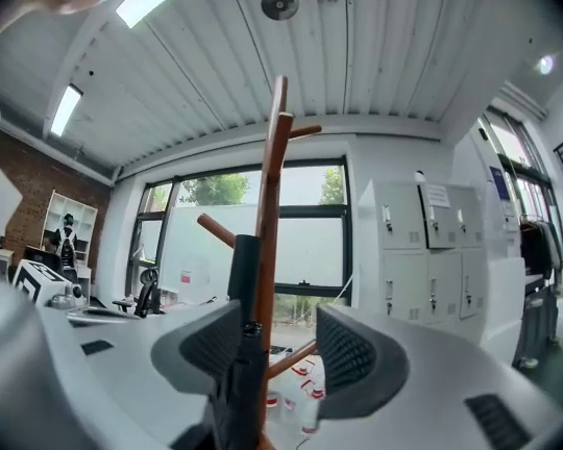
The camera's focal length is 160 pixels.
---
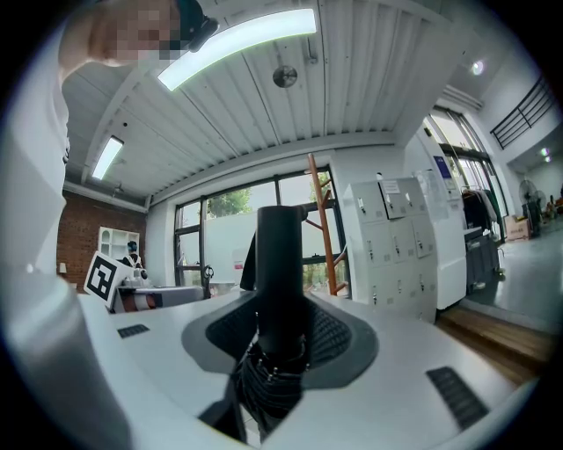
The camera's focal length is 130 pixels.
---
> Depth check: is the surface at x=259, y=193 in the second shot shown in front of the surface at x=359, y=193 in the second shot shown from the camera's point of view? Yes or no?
No
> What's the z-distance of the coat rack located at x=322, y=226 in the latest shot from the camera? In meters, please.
0.591 metres from the camera.
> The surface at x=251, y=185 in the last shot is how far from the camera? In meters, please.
Estimated at 2.471 metres.
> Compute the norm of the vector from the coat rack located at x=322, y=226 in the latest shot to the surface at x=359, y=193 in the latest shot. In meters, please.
Estimated: 0.995 metres.
